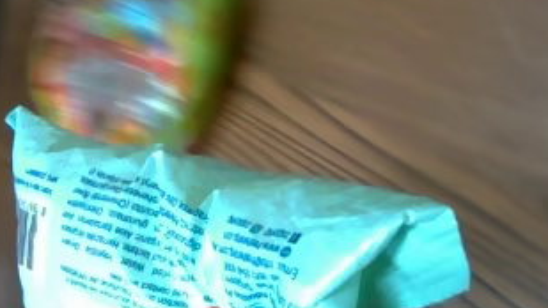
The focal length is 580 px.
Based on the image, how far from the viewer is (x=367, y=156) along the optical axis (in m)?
0.241

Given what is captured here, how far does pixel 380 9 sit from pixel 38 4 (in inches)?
13.58

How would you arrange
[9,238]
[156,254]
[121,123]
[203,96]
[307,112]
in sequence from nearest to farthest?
1. [156,254]
2. [307,112]
3. [203,96]
4. [121,123]
5. [9,238]

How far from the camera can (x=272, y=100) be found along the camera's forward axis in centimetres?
28.4

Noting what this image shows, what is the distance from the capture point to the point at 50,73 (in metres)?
0.320

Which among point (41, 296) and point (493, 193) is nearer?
point (41, 296)

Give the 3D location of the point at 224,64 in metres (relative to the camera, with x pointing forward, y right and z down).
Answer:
(0.299, -0.025, -0.046)

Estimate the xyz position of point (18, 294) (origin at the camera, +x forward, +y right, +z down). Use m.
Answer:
(0.495, -0.214, 0.119)

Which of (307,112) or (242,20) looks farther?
(242,20)

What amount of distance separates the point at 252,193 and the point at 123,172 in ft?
0.099

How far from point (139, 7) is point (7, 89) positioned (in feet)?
0.871

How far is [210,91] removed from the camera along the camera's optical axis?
29.2 cm

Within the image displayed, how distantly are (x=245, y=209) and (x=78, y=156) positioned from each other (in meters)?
0.047

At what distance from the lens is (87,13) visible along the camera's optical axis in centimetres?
31.9

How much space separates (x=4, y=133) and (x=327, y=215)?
500mm

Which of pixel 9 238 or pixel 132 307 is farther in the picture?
pixel 9 238

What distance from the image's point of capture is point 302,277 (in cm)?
8.4

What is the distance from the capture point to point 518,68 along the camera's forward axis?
0.642 feet

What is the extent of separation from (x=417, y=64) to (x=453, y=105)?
0.023 metres

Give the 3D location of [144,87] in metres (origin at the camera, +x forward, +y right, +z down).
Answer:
(0.302, -0.066, -0.034)

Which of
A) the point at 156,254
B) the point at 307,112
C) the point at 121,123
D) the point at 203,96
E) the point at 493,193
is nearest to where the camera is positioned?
the point at 156,254

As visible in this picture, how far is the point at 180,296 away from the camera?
0.338 ft

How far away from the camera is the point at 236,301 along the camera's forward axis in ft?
0.308
